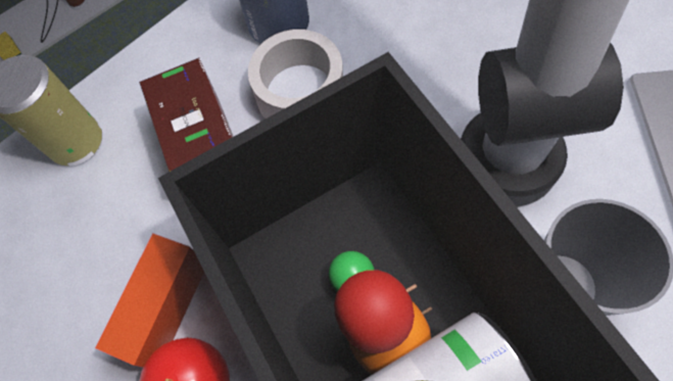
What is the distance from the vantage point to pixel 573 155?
557 millimetres

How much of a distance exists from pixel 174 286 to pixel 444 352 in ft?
0.789

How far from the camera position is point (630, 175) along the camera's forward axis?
54.5 centimetres

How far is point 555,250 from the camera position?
50.1 cm

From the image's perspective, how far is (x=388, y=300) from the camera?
0.375 meters

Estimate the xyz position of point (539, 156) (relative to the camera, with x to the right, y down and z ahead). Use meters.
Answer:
(0.180, -0.030, 0.486)

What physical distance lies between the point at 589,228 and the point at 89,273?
47.6 cm

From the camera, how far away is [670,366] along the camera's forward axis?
1.557 feet

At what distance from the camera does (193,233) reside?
0.363 metres

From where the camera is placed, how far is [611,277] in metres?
0.475

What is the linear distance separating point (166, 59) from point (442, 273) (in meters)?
0.408

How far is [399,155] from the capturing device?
19.37 inches

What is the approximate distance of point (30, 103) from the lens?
47.7 centimetres

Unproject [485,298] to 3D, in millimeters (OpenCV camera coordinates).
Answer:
(133, 97, 486)

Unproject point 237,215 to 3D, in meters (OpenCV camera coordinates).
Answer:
(-0.091, 0.022, 0.481)

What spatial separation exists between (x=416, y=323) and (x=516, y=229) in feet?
0.408
